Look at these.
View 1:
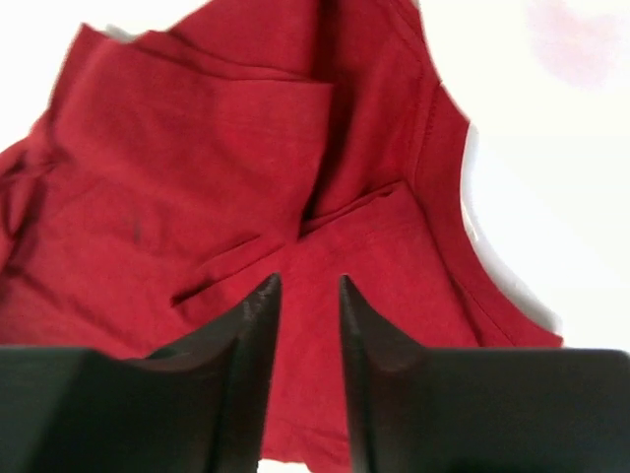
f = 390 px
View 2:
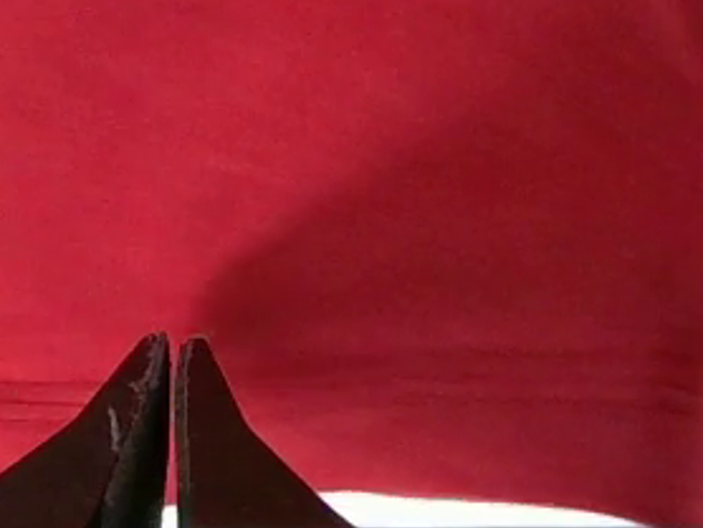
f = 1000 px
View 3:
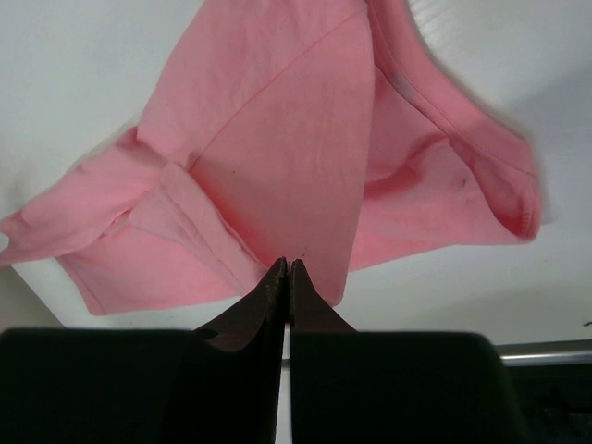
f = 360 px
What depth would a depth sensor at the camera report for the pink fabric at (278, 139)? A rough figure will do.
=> 10 inches.
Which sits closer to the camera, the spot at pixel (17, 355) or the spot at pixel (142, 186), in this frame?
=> The spot at pixel (17, 355).
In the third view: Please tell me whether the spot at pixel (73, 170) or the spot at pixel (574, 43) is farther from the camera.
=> The spot at pixel (73, 170).
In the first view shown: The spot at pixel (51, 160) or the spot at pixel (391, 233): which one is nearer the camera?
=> The spot at pixel (391, 233).
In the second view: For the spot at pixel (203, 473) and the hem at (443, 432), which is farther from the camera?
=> The hem at (443, 432).
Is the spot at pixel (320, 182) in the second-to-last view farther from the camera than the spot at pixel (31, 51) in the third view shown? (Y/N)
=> N.
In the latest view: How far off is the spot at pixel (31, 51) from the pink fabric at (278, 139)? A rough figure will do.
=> 11 inches.
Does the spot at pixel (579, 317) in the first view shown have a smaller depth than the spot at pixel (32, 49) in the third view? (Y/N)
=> Y.
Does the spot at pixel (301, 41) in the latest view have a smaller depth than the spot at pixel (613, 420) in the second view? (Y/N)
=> N.
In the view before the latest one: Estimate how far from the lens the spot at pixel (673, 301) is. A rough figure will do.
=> 5 inches.
